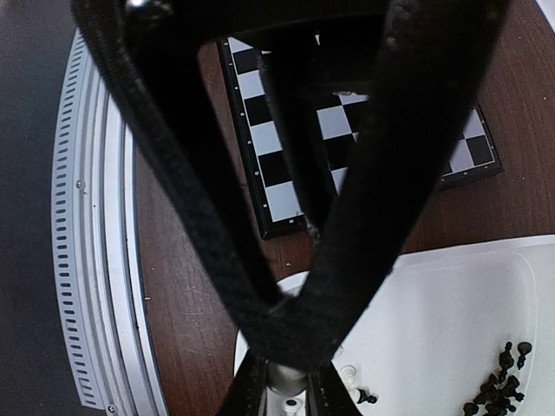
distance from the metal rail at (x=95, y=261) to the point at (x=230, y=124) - 21.4 centimeters
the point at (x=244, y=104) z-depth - 28.2 centimeters
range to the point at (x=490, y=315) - 25.9 centimeters
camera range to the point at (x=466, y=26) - 2.7 centimeters
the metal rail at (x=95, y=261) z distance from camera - 28.0 centimeters
